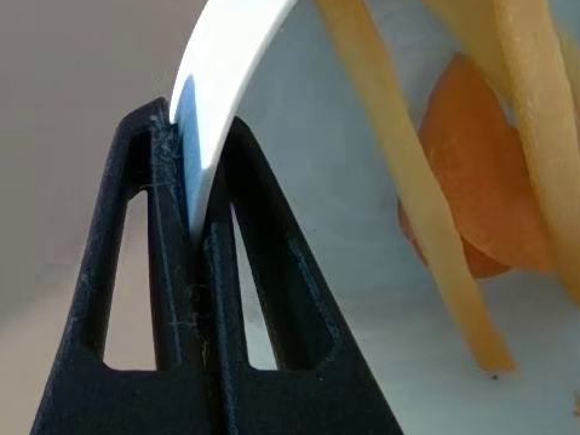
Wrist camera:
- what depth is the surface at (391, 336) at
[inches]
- 8.1 in
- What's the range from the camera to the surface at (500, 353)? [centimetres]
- 20.5 cm
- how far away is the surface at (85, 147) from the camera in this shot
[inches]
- 13.5 in
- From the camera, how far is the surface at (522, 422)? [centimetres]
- 19.9 cm
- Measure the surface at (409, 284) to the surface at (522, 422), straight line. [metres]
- 0.040 m
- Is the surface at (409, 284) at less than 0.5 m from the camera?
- yes
